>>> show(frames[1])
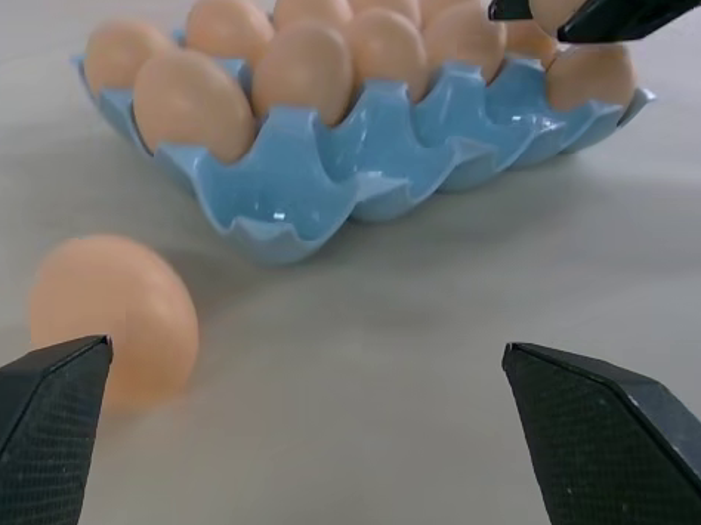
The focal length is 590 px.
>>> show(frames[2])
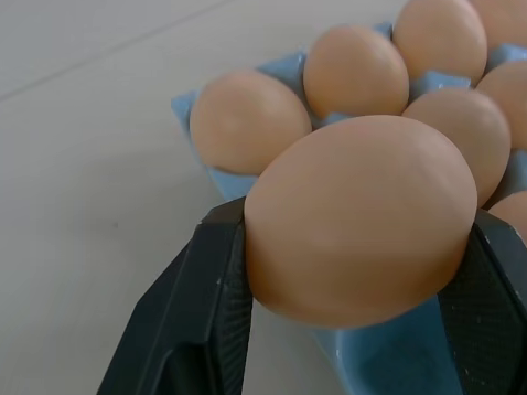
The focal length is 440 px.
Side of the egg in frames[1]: left.
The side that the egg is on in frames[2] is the right.
